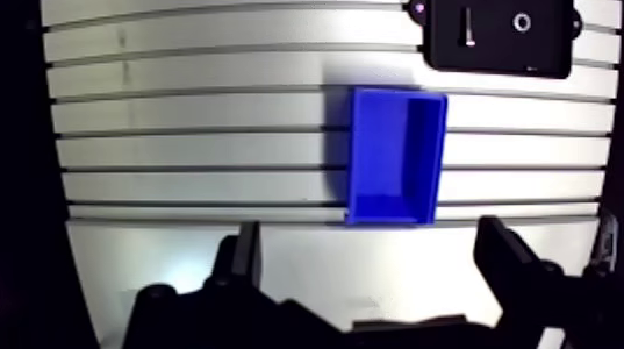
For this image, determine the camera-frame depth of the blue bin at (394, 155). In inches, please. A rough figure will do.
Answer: About 22 in
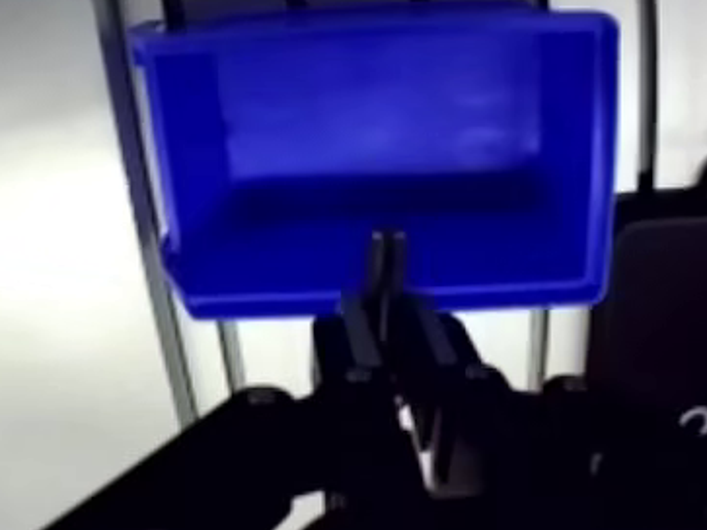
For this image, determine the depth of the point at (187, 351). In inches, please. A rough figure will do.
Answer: About 14 in
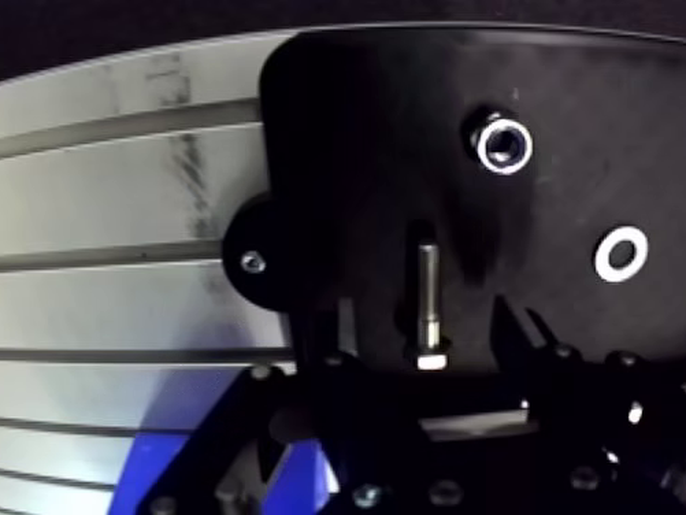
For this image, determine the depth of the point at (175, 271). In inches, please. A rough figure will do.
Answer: About 8 in
